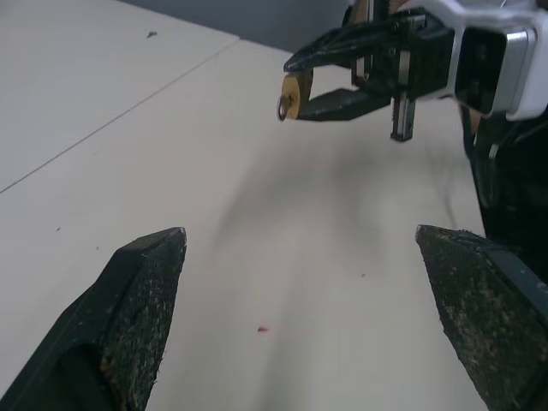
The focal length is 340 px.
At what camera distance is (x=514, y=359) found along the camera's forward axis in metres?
0.063

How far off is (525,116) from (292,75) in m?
0.137

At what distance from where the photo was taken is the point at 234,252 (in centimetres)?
24.3

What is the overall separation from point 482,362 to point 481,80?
171 mm

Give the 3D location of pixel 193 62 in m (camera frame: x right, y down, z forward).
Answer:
(-0.114, -0.205, 0.478)

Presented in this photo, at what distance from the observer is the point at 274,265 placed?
243 millimetres

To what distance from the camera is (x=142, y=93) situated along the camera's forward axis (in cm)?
38.6

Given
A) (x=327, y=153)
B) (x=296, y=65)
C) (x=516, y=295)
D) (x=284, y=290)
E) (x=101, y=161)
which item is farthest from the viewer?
(x=327, y=153)

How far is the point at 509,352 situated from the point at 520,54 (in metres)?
0.173

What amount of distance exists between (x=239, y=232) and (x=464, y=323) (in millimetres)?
194

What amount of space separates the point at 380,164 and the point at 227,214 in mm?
187

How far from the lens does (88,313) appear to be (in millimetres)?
60

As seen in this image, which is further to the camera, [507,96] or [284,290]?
[284,290]

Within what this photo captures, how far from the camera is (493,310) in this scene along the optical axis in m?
0.068

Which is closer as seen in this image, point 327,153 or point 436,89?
point 436,89

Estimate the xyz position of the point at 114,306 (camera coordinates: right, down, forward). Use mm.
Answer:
(-29, 18, 61)

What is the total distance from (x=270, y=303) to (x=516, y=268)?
0.554ft

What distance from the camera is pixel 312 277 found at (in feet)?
0.792

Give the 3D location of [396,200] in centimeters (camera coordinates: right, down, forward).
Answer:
(11.8, -0.6, 32.5)

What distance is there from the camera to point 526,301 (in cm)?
6.1

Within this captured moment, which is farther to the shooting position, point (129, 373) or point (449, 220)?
point (449, 220)

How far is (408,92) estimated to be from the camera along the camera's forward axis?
0.204 m

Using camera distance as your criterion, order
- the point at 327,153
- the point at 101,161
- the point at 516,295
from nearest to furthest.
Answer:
the point at 516,295 < the point at 101,161 < the point at 327,153
